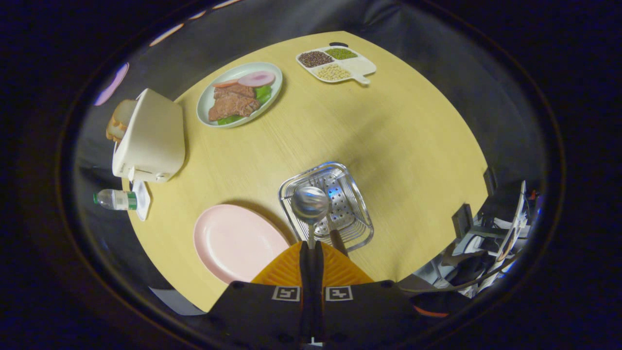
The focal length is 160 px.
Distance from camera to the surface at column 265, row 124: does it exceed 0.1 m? Yes
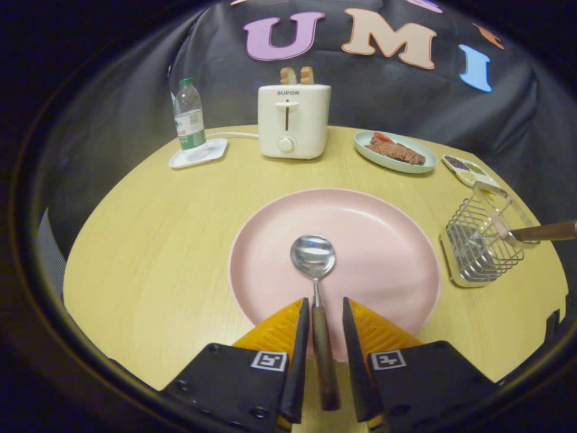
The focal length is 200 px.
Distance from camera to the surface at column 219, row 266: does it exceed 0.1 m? Yes
